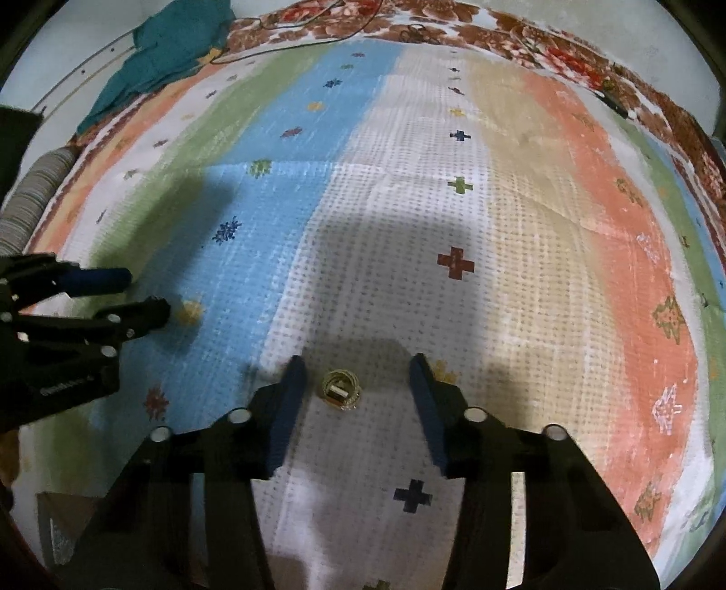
Which is nearer in depth, point (169,401) or point (144,297)? point (169,401)
Which is nearer in depth, point (320,92) or point (522,255)? point (522,255)
Which is nearer in depth, point (523,382) or point (262,213)? point (523,382)
